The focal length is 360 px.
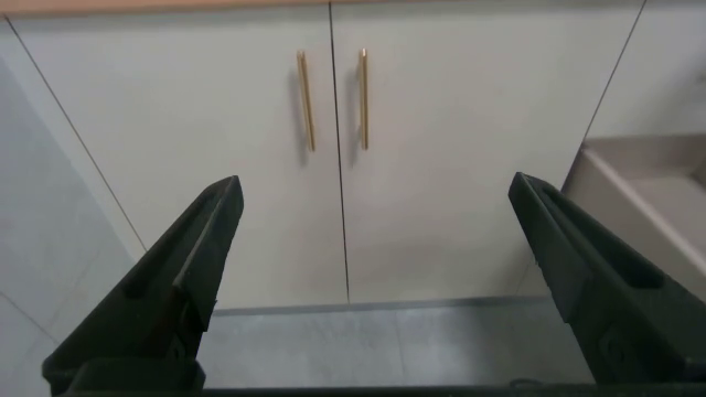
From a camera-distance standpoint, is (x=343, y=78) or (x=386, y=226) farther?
(x=386, y=226)

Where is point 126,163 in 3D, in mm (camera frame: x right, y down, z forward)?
(-365, -71, 580)

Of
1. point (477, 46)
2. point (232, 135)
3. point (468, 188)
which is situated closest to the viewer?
point (477, 46)

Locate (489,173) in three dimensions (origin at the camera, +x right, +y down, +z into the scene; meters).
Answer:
(0.243, -0.058, 0.621)

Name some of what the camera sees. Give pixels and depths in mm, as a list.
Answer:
- cabinet doors (331, 164): 598 mm

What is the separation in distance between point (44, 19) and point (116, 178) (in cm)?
24.2

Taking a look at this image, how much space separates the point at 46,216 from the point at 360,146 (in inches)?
19.22

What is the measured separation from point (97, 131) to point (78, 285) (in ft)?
0.844

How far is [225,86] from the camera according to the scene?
1.661 feet

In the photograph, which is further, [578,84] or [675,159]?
[675,159]

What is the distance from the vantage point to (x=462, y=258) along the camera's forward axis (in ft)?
2.508

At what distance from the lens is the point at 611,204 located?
0.543m

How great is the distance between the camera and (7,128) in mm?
480

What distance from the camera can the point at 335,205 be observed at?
0.657 meters

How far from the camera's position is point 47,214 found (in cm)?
53.5

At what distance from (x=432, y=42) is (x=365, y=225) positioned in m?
0.345

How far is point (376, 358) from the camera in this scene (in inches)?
33.87

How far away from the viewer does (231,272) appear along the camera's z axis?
29.98 inches
